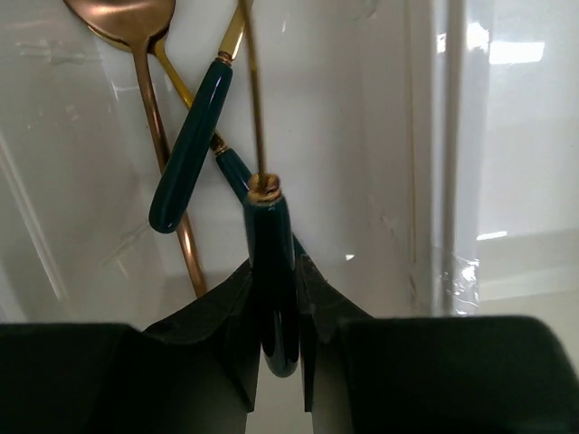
The distance from the camera to the surface at column 270, row 103 is 17 centimeters.
From the lens, the surface at column 69, row 196 is about 14 centimeters away.
From where the picture was taken, the surface at column 36, row 183 is about 12 centimeters away.
From the look of it, the surface at column 457, row 15 is 8 centimeters from the camera.
